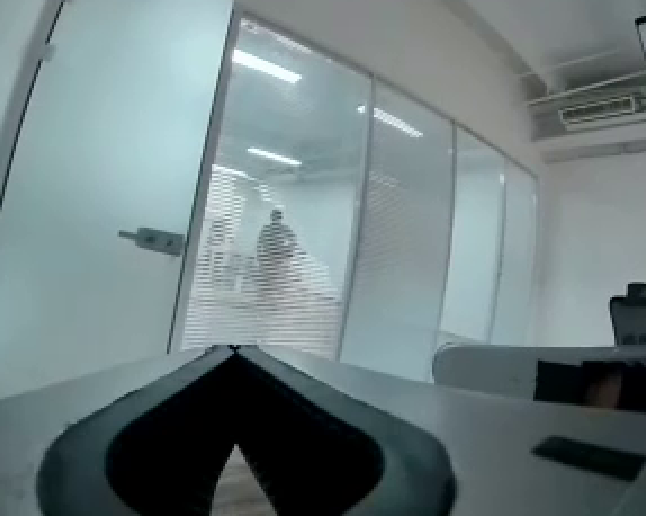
- the door at (104, 194) depth: 1.04 meters
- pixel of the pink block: not in the image
